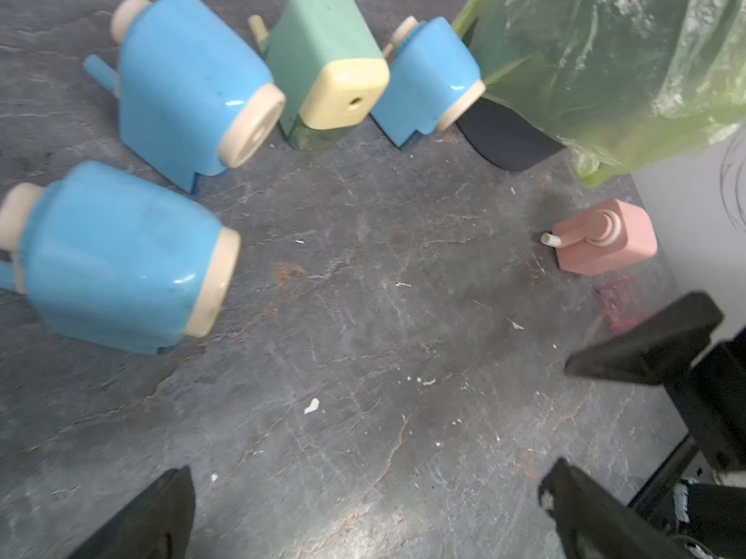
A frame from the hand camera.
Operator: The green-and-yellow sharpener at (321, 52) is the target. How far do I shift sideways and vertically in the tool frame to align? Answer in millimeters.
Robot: left by 29, then up by 92
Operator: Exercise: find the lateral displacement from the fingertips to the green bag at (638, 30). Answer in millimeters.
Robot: right by 171
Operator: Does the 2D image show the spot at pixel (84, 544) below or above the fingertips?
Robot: below
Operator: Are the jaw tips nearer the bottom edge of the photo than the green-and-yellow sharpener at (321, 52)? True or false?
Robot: true
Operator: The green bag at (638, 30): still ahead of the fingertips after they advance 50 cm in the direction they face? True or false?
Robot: false
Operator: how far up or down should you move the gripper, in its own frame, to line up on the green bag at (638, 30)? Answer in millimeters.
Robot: up by 104
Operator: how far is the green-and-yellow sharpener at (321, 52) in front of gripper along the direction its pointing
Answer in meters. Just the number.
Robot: 0.201
